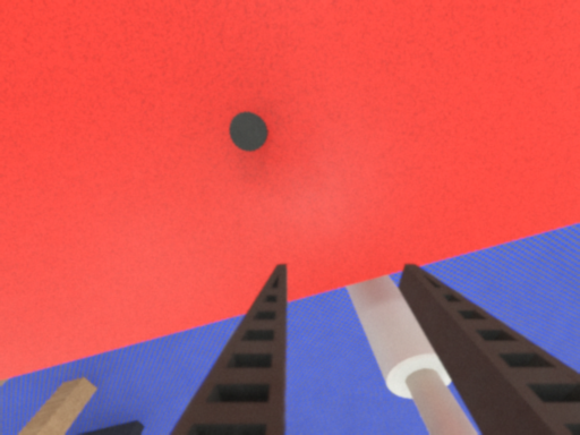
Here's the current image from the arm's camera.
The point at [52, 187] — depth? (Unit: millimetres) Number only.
181
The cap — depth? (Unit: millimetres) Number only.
151
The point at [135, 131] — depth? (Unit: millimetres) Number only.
167
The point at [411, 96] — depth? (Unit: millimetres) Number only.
164
